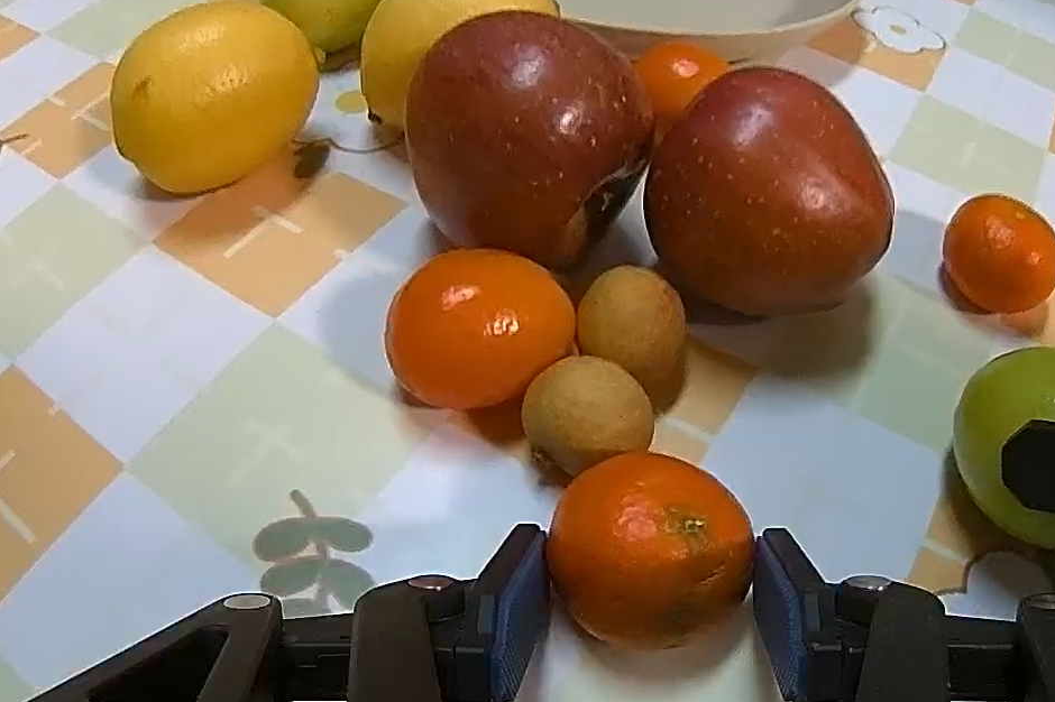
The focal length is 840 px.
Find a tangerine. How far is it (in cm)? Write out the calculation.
Position in the image: (651, 564)
Endpoints: (549, 547), (753, 547)
Span in the image = 753 − 549 = 204 px
Physical span ≈ 3.6 cm
Distance from the camera = focal length × physical span / span in the image = 840 × 3.6 / 204 = 14.8 cm
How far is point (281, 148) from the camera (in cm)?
22.7
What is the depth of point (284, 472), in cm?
17.9
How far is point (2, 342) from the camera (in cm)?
18.5
